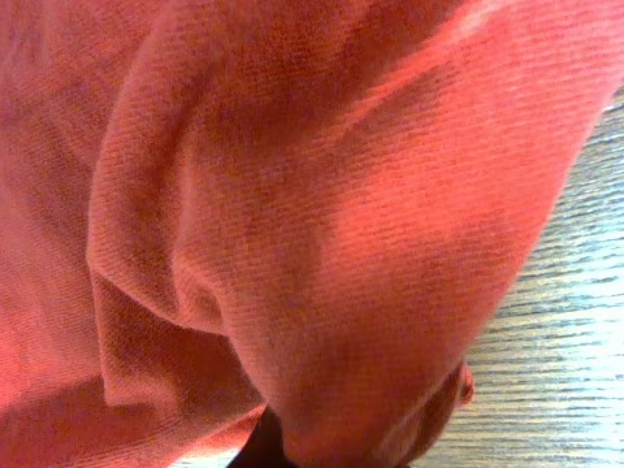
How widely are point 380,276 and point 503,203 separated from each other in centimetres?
2.5

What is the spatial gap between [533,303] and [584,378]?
0.058 feet

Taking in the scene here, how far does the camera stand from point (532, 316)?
0.077 m

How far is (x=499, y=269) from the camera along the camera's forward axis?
0.254 feet

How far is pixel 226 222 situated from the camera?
83 mm

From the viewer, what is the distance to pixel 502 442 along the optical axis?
8.7cm

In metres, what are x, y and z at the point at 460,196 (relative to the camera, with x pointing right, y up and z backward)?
(0.026, 0.006, -0.073)

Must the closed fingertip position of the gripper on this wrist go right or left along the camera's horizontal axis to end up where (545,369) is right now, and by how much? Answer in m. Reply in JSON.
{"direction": "right", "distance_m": 0.043}

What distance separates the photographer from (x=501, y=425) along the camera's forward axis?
0.283 feet

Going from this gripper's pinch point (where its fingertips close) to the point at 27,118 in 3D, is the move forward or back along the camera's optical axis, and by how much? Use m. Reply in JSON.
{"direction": "forward", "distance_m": 0.020}

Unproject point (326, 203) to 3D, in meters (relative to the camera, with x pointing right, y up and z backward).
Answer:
(0.003, 0.005, -0.076)

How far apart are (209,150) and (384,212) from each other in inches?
1.46

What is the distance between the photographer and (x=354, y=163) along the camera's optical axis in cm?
7.5

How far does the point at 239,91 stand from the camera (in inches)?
3.20

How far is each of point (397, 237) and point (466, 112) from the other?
0.95 inches

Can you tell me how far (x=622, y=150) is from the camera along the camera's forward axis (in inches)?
2.52

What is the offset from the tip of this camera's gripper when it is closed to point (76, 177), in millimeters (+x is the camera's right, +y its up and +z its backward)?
(-65, 50, -19)

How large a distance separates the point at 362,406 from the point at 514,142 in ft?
0.176

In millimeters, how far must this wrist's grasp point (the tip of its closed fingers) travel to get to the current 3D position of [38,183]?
96

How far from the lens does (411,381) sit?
7.8 centimetres

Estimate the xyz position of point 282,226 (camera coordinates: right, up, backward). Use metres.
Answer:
(-0.005, 0.001, -0.079)

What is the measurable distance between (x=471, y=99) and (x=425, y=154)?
0.011m
